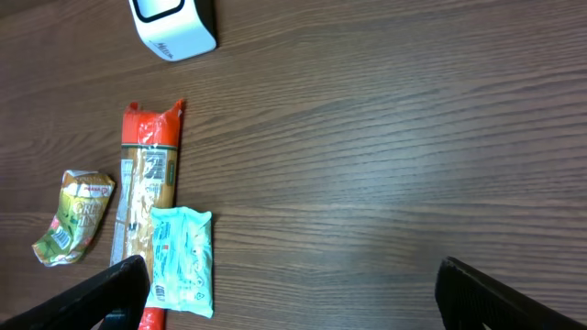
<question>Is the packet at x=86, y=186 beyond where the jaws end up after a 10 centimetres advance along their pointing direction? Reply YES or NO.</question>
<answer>YES</answer>
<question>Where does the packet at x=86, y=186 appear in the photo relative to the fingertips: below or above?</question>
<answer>above</answer>
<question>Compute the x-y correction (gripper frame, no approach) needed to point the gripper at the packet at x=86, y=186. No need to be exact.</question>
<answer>28 centimetres left and 12 centimetres down</answer>
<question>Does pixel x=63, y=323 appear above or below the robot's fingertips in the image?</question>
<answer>below</answer>
